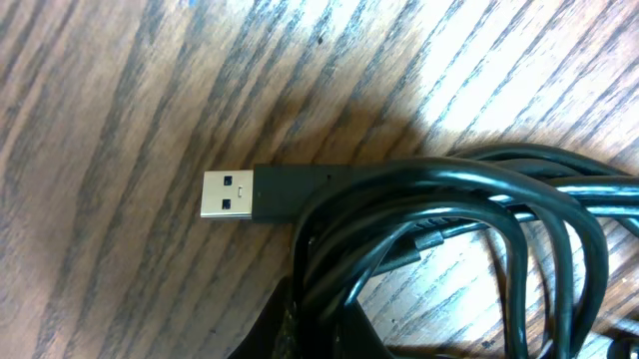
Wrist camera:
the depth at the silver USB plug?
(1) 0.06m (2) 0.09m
2
